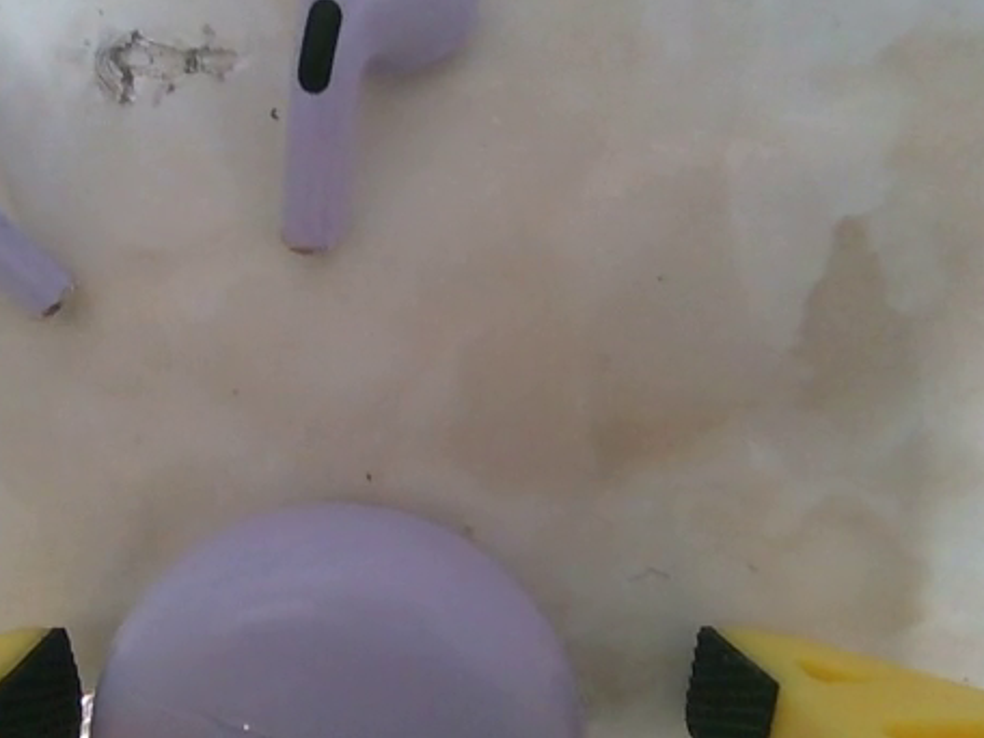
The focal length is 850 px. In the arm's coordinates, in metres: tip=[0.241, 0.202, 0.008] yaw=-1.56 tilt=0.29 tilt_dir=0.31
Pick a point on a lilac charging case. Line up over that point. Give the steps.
Lilac charging case: pixel (335, 685)
Going straight down, the gripper lands at: (388, 670)
Offset right in the picture ≈ -0.004 m
Offset up in the picture ≈ 0.007 m
Picture right, in the arm's axes = (cos(yaw), sin(yaw)) = (cos(-1.56), sin(-1.56)) = (0.011, -1.000)
Picture up, in the arm's axes = (-sin(yaw), cos(yaw)) = (1.000, 0.011)
Move = offset right · picture right + offset up · picture up = -0.004 · (0.011, -1.000) + 0.007 · (1.000, 0.011) = (0.007, 0.004) m
Target = tip + move = (0.241, 0.202) + (0.007, 0.004) = (0.248, 0.206) m
Distance to move = √(0.007² + 0.004²) = 0.008 m
Lined up to begin with (within 0.02 m)? 0.008 < 0.02, so yes
